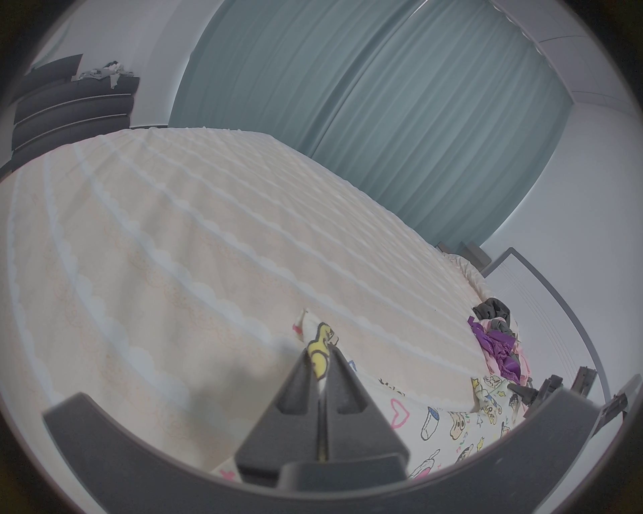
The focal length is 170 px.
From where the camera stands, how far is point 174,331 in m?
0.100

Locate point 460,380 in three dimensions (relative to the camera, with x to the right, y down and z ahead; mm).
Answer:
(259, 230, 222)

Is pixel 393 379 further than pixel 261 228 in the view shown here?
No

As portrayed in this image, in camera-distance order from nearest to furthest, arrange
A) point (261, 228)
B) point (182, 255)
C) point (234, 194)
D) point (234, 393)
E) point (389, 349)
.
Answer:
point (234, 393) → point (182, 255) → point (389, 349) → point (261, 228) → point (234, 194)

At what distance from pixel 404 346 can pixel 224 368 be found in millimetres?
231

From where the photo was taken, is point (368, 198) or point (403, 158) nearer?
point (368, 198)

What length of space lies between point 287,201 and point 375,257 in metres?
0.227

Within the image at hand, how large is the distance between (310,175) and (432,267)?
0.610 m

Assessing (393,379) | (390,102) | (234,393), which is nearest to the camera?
(234,393)

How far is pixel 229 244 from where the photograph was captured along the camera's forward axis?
0.632ft

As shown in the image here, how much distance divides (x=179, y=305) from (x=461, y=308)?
74.6 centimetres

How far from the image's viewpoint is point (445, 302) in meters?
0.444

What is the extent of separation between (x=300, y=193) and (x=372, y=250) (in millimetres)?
233

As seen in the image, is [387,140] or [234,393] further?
[387,140]

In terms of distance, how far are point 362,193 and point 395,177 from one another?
46.1cm

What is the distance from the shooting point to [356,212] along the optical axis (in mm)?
569

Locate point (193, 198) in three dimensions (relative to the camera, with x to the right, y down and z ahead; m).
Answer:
(-0.184, -0.085, 0.209)

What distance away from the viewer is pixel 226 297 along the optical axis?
0.479 feet

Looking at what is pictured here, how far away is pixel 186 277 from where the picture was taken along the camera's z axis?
13.5cm

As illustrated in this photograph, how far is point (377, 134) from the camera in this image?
3.385 feet

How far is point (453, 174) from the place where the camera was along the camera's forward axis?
41.42 inches

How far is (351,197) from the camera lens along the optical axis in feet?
2.292

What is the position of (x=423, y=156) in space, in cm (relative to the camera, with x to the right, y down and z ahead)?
(74.3, -73.3, 104.2)
